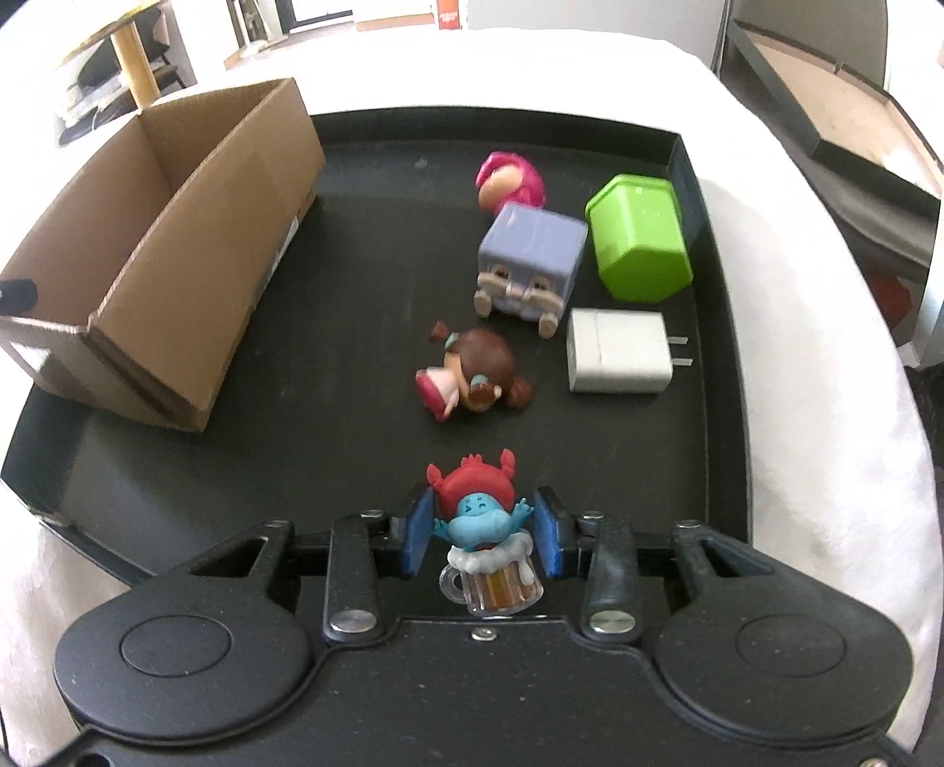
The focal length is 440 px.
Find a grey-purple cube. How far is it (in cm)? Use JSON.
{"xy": [532, 249], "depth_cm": 18.4}
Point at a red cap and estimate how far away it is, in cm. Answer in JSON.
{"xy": [473, 475], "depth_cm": 13.0}
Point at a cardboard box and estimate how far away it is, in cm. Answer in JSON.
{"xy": [155, 254], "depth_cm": 13.4}
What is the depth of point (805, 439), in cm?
17.2
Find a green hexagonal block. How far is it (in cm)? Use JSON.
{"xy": [634, 216], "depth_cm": 19.0}
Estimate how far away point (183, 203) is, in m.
0.144
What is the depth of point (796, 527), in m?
0.151
